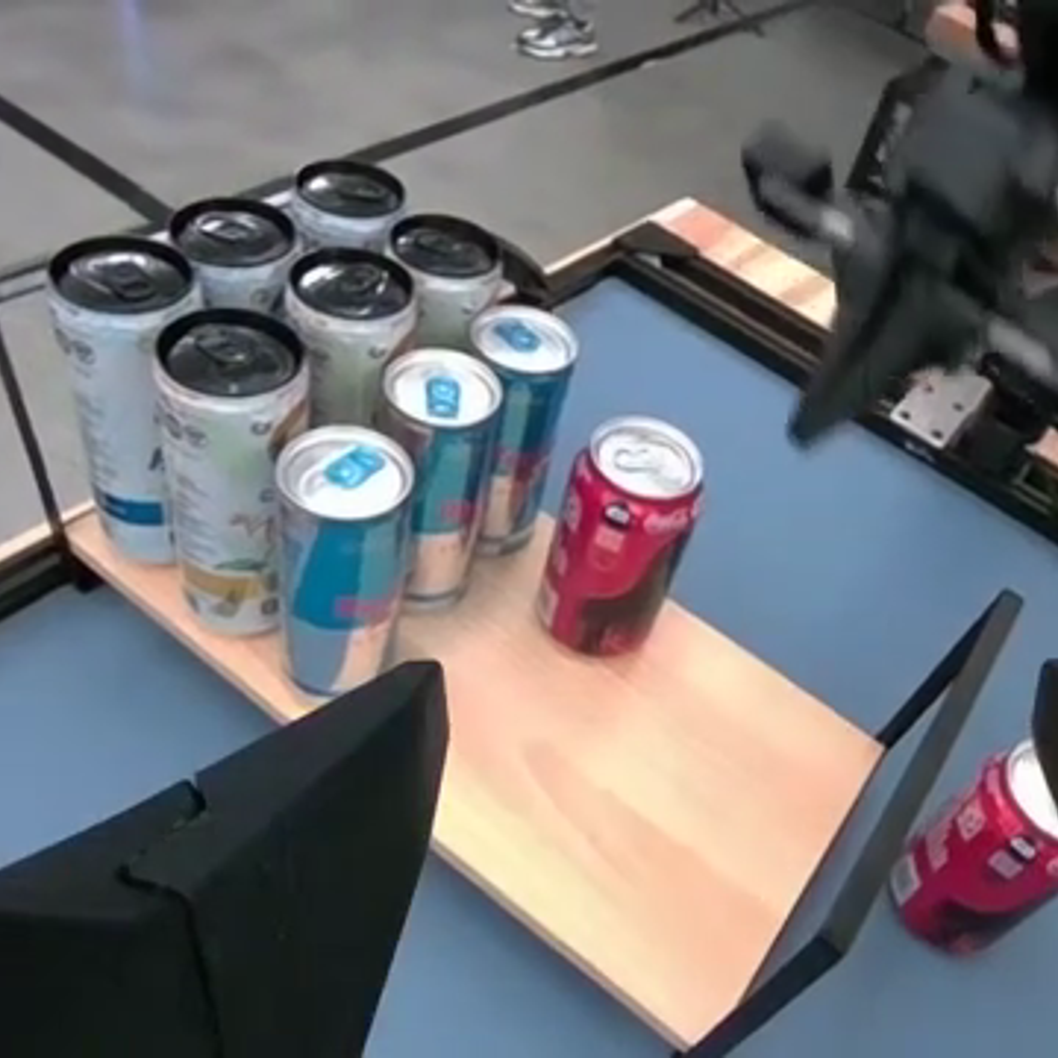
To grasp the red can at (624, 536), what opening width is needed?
~0.062 meters
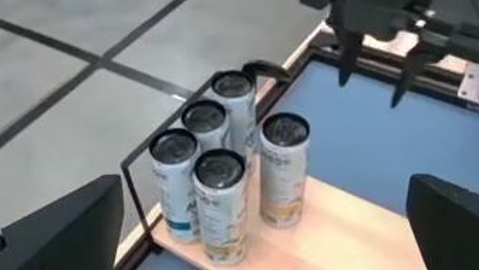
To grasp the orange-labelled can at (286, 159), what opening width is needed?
~0.055 meters
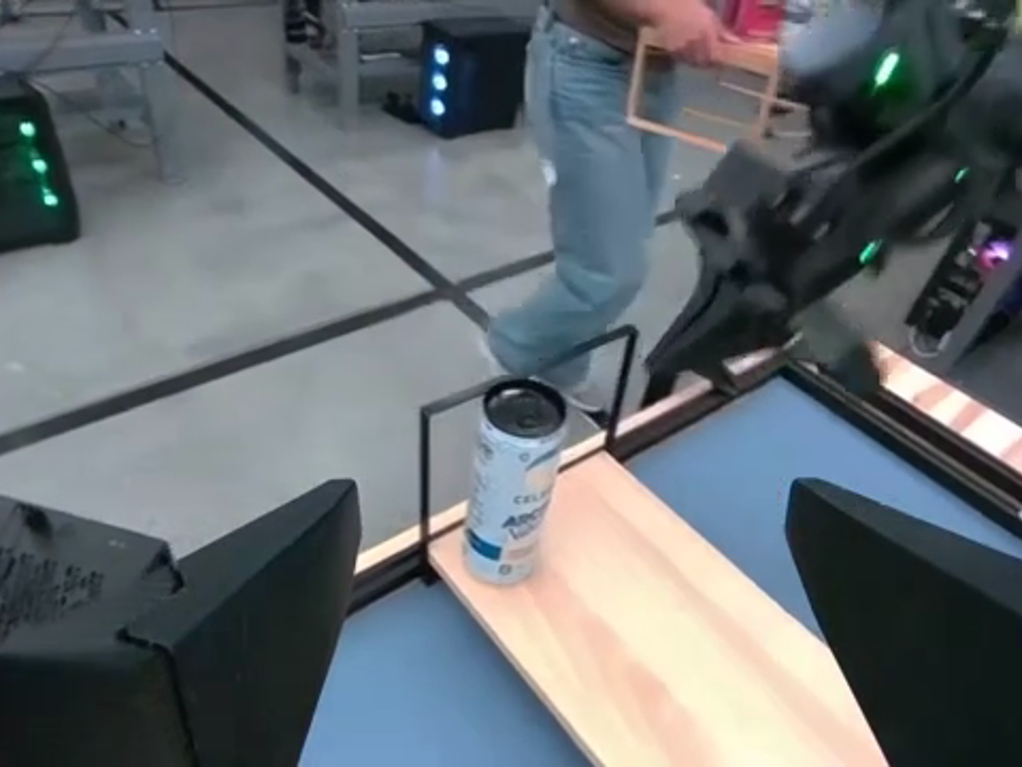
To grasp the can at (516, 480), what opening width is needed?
~0.054 meters
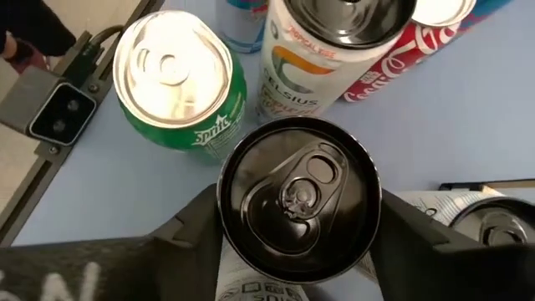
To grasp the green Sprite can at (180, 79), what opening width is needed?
~0.062 meters
